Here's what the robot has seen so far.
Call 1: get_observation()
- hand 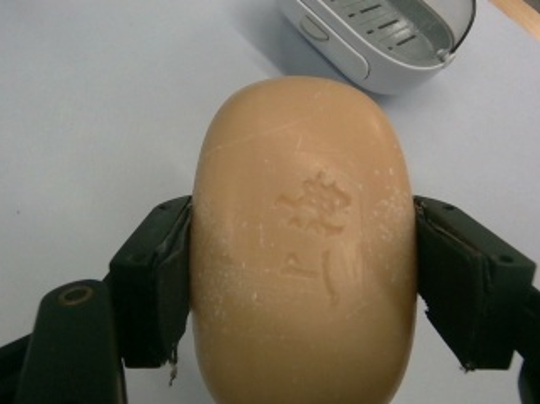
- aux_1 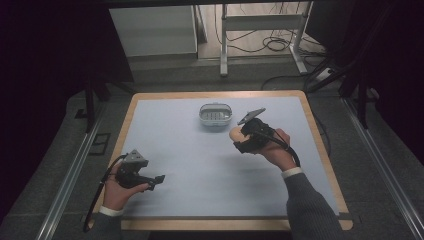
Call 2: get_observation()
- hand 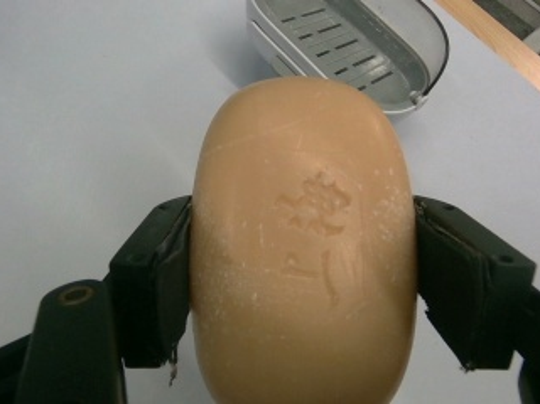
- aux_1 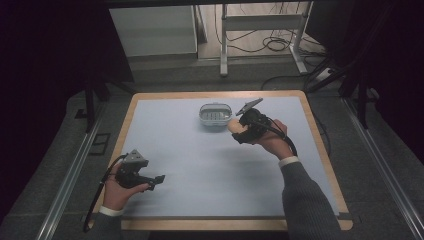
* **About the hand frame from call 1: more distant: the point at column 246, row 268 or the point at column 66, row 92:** The point at column 66, row 92
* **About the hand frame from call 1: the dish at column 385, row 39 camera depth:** 22.2 centimeters
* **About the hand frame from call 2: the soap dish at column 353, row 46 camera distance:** 23.5 centimeters
